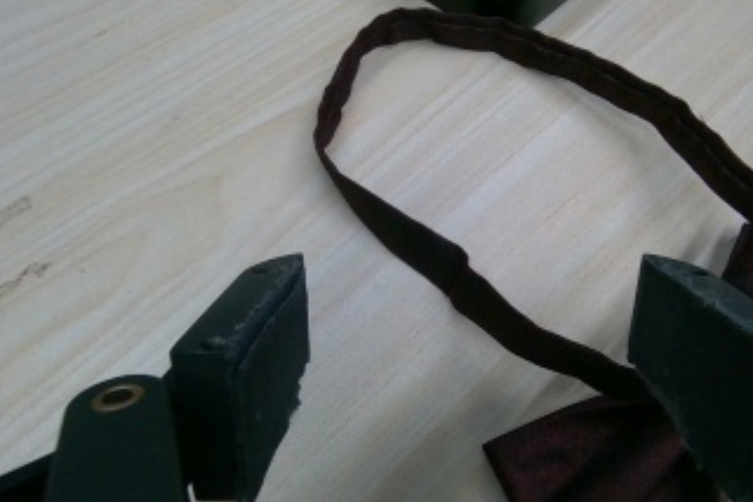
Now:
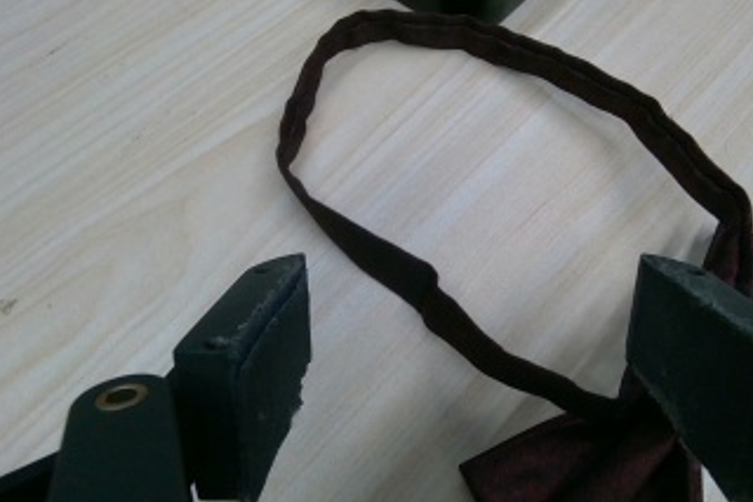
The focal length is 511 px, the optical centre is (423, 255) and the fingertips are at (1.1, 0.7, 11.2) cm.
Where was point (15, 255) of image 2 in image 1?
[52, 221]
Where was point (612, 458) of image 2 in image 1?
[639, 441]
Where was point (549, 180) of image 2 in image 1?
[576, 176]
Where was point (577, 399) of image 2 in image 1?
[610, 377]
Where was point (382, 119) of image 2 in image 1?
[415, 111]
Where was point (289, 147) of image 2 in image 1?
[326, 130]
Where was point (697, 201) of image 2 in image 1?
[723, 199]
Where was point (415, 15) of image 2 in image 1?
[452, 15]
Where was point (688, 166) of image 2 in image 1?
[716, 165]
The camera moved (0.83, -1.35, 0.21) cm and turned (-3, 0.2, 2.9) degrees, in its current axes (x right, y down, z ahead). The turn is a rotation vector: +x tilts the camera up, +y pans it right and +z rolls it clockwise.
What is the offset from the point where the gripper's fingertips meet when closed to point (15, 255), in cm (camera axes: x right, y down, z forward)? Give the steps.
In image 1: (52, 221)
Lens distortion: small
With the camera's turn undone = (52, 221) rotated by (3, -0.2, -2.9) degrees = (46, 213)
Parallax in y = 213 - 255 = -42 px
Pixels from centre = 213 - 255 = -42 px
Depth = (focal length * move down - pixels from centre * move ahead) / parallax = (511 * (-1.35) - (-42) * 0.21) / (-42) = (-689.85 - (-8.82)) / (-42) = -681.03 / (-42) = 16.2 cm
Right of the camera ~ -13.1 cm
Down from the camera ~ 0.0 cm
Offset = (right, down, depth) - fingertips = (-13.1, 0.0, 16.2) - (1.1, 0.7, 11.2) = (-14.2, -0.7, 5.0) cm
If I closed now, would that point be between the fingertips? no
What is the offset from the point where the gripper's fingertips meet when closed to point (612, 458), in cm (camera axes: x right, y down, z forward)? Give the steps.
In image 1: (639, 441)
Lens distortion: small
With the camera's turn undone = (639, 441) rotated by (3, -0.2, -2.9) degrees = (642, 400)
Parallax in y = 400 - 458 = -58 px
Pixels from centre = 400 - 255 = 145 px
Depth = (focal length * move down - pixels from centre * move ahead) / parallax = (511 * (-1.35) - 145 * 0.21) / (-58) = (-689.85 - 30.45) / (-58) = -720.3 / (-58) = 12.4 cm
Right of the camera = (x - centre x) * depth / focal length = (612 - 423) * 12.4 / 511 = 4.6 cm
Down from the camera = (y - centre y) * depth / focal length = (458 - 255) * 12.4 / 511 = 4.9 cm
Offset = (right, down, depth) - fingertips = (4.6, 4.9, 12.4) - (1.1, 0.7, 11.2) = (3.5, 4.2, 1.2) cm
If I closed now, would that point be between the fingertips? no
